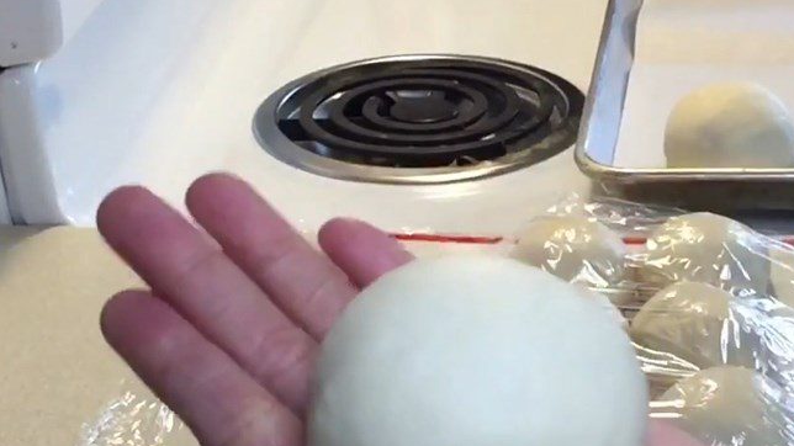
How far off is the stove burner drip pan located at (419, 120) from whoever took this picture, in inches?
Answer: About 45.5 inches
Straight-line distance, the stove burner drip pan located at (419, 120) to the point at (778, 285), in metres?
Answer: About 0.294 metres
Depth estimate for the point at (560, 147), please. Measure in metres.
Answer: About 1.125 metres
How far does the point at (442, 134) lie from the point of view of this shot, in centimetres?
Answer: About 112.9 centimetres
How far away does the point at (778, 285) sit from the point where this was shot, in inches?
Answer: About 39.0 inches
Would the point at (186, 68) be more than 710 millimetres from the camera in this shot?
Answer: Yes
